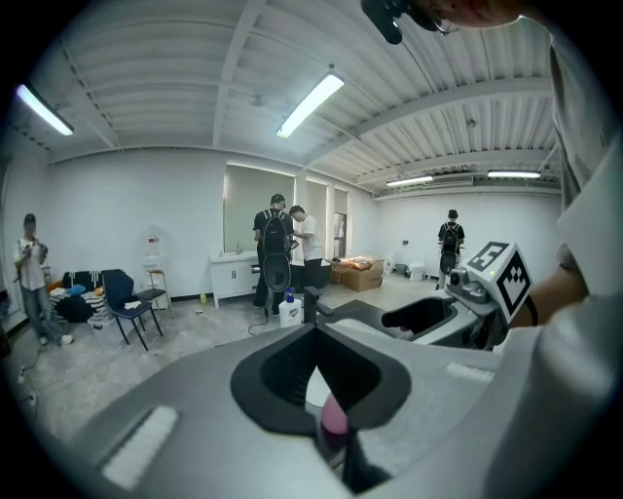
Depth of pixel column 420, row 207 from the viewer?
=> Somewhere near 12.2 feet.
Less than 10 feet from the camera: is that where pixel column 354, row 221 is? Reply YES or NO.
=> NO
please estimate depth for pixel column 414, row 149
=> About 6.9 feet.
Length of the straight line joining pixel column 290, row 147 and pixel column 414, row 149?
=> Straight line: 7.7 feet.
